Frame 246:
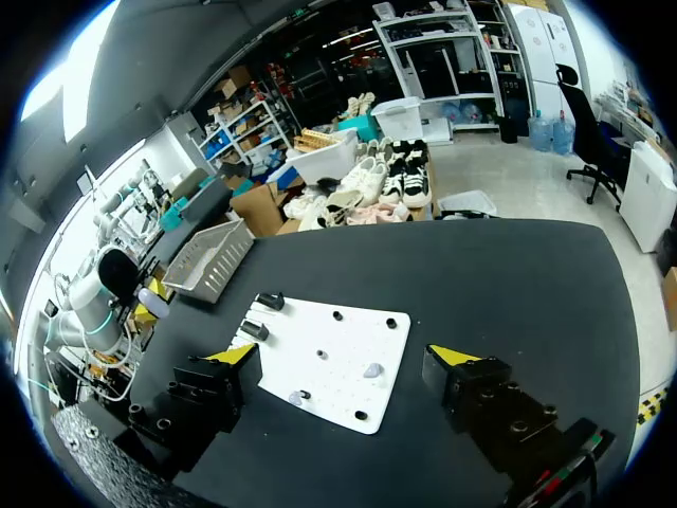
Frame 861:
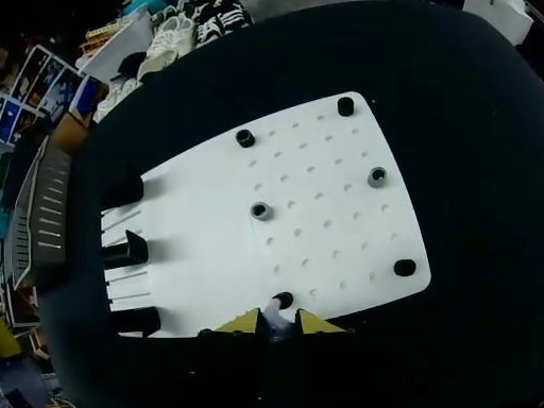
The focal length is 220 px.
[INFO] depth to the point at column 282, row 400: 12.5 cm
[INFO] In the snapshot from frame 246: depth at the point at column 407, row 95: 223.1 cm
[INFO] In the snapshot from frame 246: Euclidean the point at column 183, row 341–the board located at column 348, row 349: 46.4 cm
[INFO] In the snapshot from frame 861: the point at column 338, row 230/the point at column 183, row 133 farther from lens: The point at column 183, row 133
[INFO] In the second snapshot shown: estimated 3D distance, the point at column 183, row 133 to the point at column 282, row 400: 26.1 cm
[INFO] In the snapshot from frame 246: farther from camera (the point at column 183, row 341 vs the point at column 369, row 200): The point at column 369, row 200
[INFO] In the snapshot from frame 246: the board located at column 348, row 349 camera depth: 27.7 cm
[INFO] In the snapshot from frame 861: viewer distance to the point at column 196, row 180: 18.0 cm
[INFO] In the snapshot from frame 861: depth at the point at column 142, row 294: 17.2 cm
